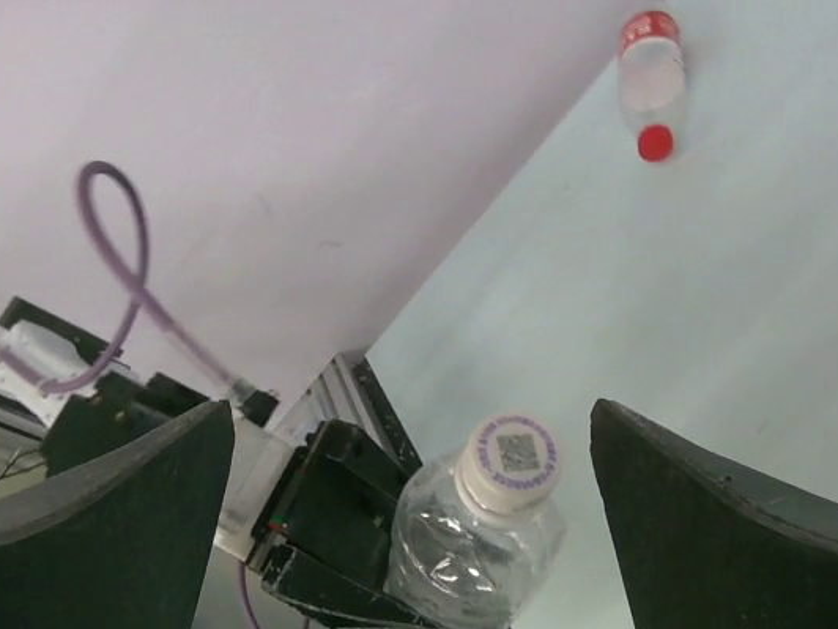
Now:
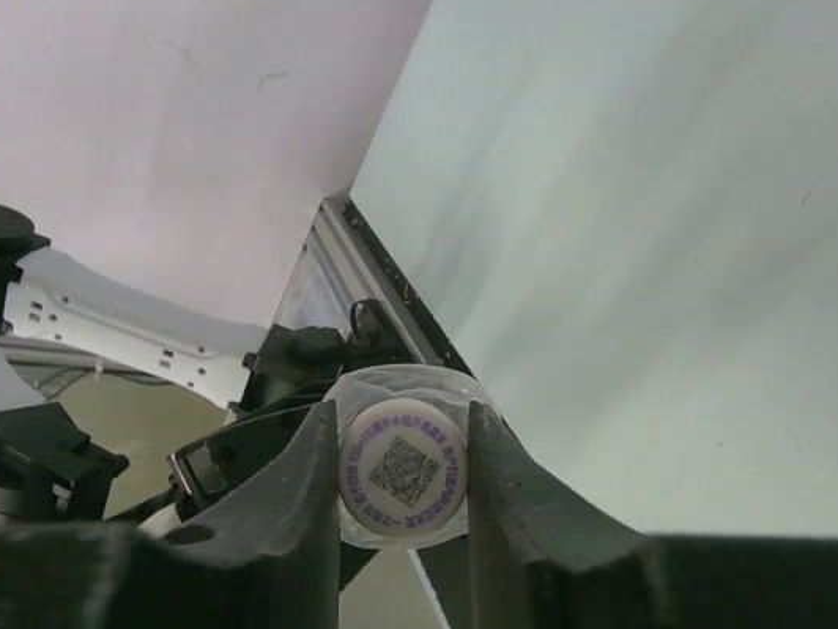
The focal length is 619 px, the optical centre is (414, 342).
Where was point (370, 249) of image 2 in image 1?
[375, 404]
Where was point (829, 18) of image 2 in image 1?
[781, 308]
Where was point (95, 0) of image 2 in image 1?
[214, 152]
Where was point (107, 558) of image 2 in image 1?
on the gripper
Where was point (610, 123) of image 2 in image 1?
[612, 344]
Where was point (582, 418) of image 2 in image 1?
[556, 581]
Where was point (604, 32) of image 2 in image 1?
[615, 278]
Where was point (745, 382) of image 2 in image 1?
hidden
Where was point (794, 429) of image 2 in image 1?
hidden
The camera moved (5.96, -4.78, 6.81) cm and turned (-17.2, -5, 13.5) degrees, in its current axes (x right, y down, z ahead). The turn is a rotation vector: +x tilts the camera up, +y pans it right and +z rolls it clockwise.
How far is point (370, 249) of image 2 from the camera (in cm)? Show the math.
Same point in image 1: (375, 404)
Lens distortion: small
With the camera's turn undone = (375, 404) rotated by (17.2, 5, -13.5) degrees = (422, 219)
Parallax in x = 422 - 370 = 52 px
Pixels from centre = 422 - 414 = 8 px
Depth = (focal length × move right - pixels from centre × move ahead) / parallax = (619 × 5.96 - 8 × 6.81) / 52 = (3689.24 - 54.48) / 52 = 3634.76 / 52 = 69.9 cm
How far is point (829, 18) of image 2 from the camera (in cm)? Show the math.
Same point in image 1: (781, 308)
Lens distortion: small
With the camera's turn undone = (781, 308) rotated by (17.2, 5, -13.5) degrees = (851, -3)
Parallax in x = 851 - 829 = 22 px
Pixels from centre = 851 - 414 = 437 px
Depth = (focal length × move right - pixels from centre × move ahead) / parallax = (619 × 5.96 - 437 × 6.81) / 22 = (3689.24 - 2975.97) / 22 = 713.27 / 22 = 32.4 cm
